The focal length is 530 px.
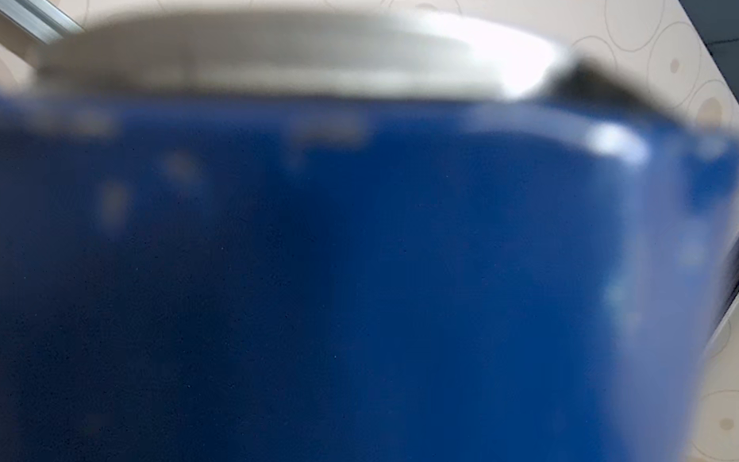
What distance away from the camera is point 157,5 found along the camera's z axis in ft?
1.657

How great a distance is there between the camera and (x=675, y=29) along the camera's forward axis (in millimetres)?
826

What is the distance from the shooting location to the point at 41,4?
433mm

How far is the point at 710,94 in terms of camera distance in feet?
2.886
